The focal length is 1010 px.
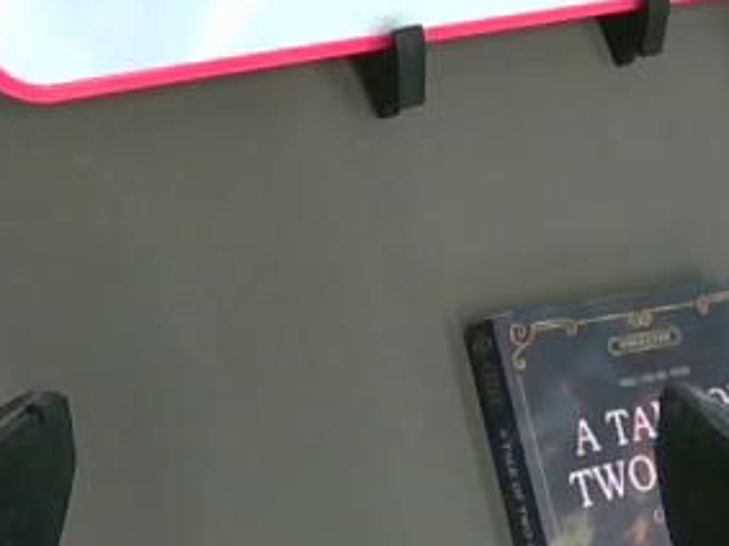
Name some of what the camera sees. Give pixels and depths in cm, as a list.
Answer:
- table (160, 258): 34.3 cm
- book (573, 516): 37.0 cm

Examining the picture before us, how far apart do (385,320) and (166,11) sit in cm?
13.5

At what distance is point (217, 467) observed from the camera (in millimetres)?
332

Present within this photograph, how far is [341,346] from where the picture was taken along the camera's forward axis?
0.37 meters

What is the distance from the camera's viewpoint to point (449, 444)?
1.233 ft

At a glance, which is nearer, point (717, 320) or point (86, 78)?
point (86, 78)

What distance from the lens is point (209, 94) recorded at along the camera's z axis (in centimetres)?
37.0

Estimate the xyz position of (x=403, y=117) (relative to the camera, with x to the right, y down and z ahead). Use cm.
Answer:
(1.6, -6.3, 40.9)

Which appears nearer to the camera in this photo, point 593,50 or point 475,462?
point 475,462

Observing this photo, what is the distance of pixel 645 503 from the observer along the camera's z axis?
385 mm

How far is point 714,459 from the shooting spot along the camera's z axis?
0.407ft

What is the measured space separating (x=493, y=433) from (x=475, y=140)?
12.4 centimetres

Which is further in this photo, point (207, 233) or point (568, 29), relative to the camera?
point (568, 29)

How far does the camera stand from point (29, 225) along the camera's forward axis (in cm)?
32.5

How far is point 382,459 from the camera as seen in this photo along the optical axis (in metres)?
0.36

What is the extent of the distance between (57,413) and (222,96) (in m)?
0.24

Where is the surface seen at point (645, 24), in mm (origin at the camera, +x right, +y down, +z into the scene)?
(127, -112, 456)
